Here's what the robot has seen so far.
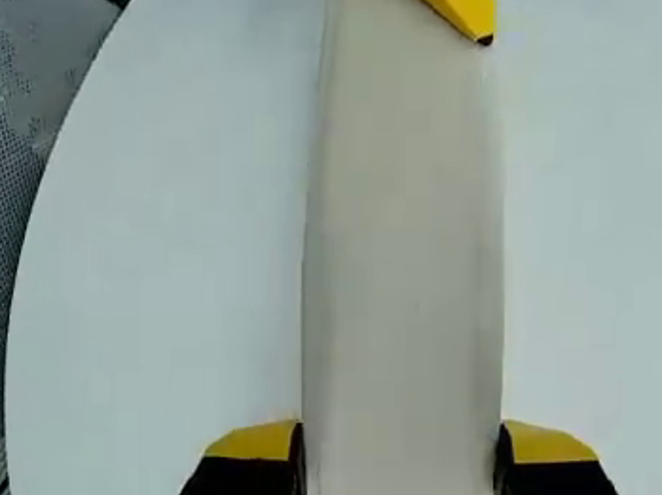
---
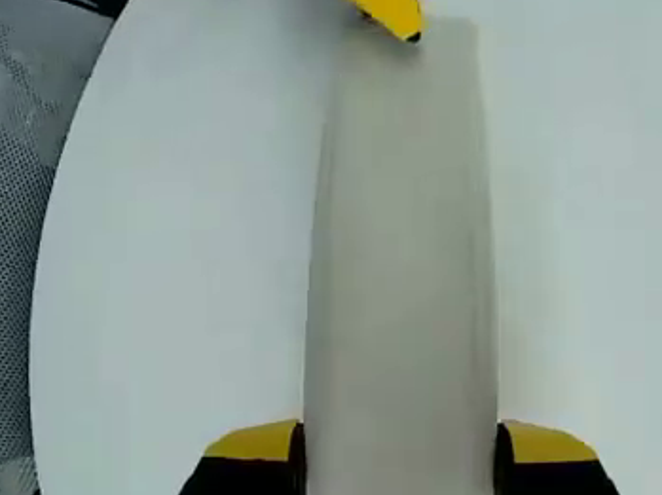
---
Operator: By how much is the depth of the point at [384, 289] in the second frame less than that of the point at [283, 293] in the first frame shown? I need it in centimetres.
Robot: 5.9 cm
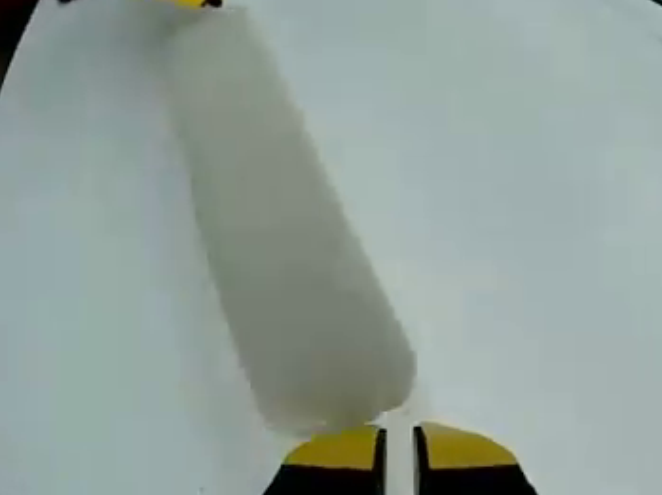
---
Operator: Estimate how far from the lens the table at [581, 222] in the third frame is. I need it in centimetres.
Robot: 17.5 cm
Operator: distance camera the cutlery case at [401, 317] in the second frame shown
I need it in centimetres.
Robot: 10.7 cm
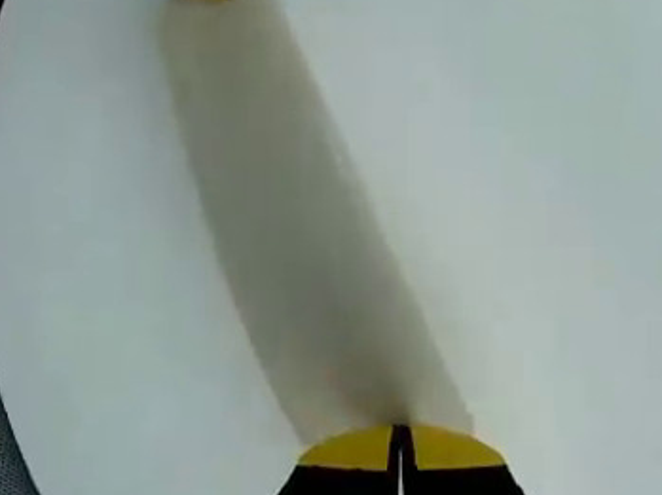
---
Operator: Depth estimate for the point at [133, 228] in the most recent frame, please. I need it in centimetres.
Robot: 17.7 cm
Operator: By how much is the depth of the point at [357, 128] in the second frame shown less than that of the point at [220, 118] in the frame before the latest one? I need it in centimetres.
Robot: 8.9 cm
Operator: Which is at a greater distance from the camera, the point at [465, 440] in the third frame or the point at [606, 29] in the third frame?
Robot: the point at [606, 29] in the third frame
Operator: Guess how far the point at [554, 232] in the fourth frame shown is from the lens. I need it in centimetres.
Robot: 14.7 cm
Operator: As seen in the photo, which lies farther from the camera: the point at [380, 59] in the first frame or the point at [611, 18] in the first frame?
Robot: the point at [611, 18] in the first frame
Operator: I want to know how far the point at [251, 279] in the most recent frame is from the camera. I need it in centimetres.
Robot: 16.4 cm
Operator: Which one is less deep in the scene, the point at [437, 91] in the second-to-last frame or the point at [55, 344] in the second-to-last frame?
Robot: the point at [55, 344] in the second-to-last frame
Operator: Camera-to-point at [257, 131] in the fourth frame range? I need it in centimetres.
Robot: 17.3 cm
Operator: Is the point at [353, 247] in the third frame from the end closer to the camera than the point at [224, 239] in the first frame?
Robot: yep
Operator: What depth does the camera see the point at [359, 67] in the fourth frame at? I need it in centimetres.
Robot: 17.0 cm
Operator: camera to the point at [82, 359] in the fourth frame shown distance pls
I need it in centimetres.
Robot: 17.4 cm
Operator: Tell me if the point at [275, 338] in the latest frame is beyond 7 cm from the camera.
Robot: yep
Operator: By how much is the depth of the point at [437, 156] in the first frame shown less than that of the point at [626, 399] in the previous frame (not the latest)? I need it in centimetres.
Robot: 3.5 cm
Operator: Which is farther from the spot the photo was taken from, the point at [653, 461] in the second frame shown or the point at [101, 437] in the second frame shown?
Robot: the point at [101, 437] in the second frame shown
